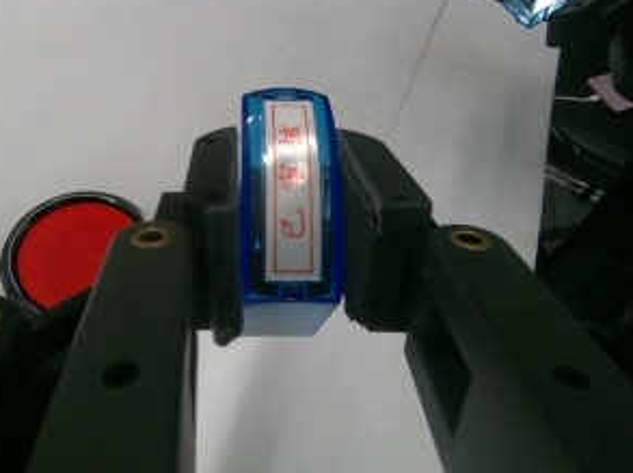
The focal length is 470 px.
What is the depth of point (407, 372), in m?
0.220
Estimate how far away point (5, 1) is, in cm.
30.0
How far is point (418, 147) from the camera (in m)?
0.302
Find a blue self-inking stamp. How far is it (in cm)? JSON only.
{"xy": [292, 238], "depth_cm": 9.9}
